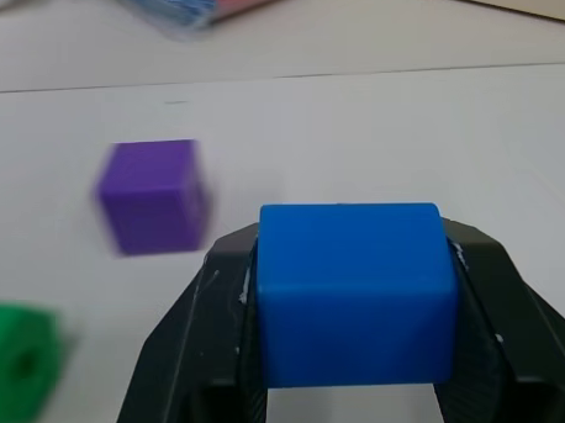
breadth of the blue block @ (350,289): 2.8 cm.
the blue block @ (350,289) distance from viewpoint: 6.7 cm.
